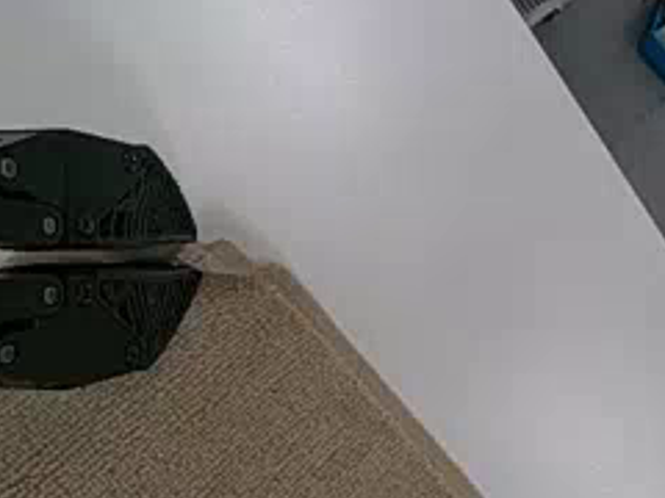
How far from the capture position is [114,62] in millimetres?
208

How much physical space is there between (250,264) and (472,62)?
0.451 feet

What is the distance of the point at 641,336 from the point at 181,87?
22.6 centimetres

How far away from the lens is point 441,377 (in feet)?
0.745

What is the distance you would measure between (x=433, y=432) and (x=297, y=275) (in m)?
0.078

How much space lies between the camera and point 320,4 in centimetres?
24.2

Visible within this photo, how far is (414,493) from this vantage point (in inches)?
8.45

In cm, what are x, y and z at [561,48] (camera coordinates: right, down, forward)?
(56.3, -49.6, 143.5)

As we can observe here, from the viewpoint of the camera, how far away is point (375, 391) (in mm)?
218

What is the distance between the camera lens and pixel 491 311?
241mm

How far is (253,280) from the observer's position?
213 mm

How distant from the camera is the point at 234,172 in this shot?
0.706 feet

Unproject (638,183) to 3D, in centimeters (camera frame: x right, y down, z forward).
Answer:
(76.9, -16.4, 144.0)

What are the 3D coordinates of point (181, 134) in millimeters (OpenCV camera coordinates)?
(-51, -39, 211)

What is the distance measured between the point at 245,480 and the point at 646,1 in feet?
6.092

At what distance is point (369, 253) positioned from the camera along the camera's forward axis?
0.227 m

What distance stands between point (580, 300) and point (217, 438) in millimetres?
165

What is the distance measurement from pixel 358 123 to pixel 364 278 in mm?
62
